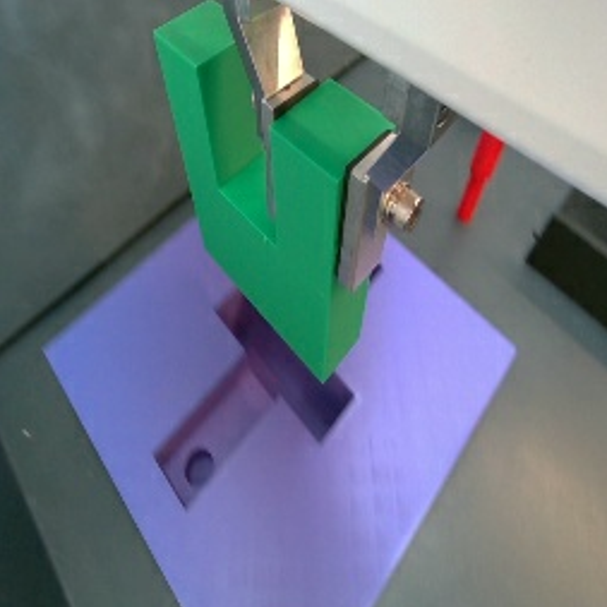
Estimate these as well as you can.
What depth would a depth sensor at the camera report for point 73,145 (centimeters)? Number only. 32.0
Point 452,169 vs point 200,17, which is nearer the lens? point 200,17
Is it point 296,111 or point 269,442 that's closer to the camera? point 296,111
How far back from the lens is point 221,128 (centimeters)? Number only. 16.7
If you measured straight from point 296,111 to point 452,169 with a ruler, what would you get (centimeters)? Number only. 32.7
From the camera, how far is point 185,106 (centimeters)? Number only. 16.7
